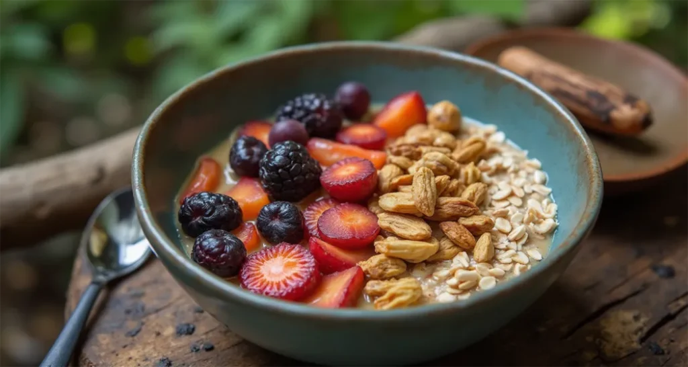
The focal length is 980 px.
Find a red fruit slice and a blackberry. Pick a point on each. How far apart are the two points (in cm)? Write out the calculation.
Red fruit slice: pixel (342, 152), depth ≈ 35.2 cm
Blackberry: pixel (313, 114), depth ≈ 36.2 cm
Difference in the image plane ≈ 1.8 cm
Depth difference = 36.2 - 35.2 = 1.0 cm
Distance = √(difference in the image plane² + depth difference²) = √(1.8² + 1.0²) = 2.1 cm
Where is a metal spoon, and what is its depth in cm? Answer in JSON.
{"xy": [105, 261], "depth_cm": 36.4}
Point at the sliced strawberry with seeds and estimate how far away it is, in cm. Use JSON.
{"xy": [281, 272], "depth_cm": 30.1}
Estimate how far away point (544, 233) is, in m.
0.328
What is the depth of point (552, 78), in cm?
42.5
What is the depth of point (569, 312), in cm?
34.1
